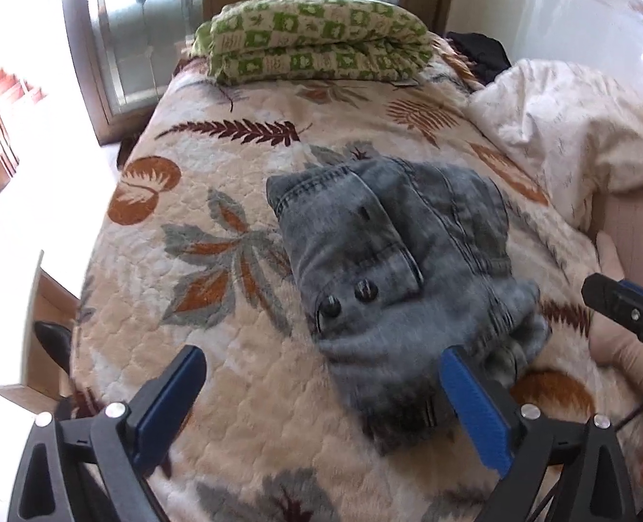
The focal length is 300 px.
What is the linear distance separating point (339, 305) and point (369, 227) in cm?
5.4

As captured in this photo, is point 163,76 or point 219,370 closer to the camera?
point 219,370

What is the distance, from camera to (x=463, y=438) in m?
0.176

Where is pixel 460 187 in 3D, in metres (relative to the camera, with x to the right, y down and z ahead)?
(0.119, -0.063, 0.227)

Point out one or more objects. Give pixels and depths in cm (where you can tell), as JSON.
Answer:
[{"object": "dark garment", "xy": [481, 52], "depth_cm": 53.7}, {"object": "folded green-and-white checked quilt", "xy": [320, 43], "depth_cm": 45.4}, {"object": "rumpled white duvet", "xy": [579, 131]}, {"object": "cream leaf-print blanket", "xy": [240, 165], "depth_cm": 32.6}]

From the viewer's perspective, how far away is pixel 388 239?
0.187 meters

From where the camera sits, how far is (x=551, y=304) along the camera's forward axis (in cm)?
25.6

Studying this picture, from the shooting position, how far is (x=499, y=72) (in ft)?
1.558

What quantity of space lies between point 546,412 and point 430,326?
0.604 feet

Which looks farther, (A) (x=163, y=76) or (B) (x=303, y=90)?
(A) (x=163, y=76)

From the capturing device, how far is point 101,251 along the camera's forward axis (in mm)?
257

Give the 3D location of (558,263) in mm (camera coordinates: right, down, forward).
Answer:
(314, 2, 296)

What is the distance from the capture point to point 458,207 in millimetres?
217

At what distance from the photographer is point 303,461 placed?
16.2 centimetres

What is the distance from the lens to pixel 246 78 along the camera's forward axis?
0.457m

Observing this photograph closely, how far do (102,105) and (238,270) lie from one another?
138.2 centimetres

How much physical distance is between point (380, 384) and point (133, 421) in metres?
0.120
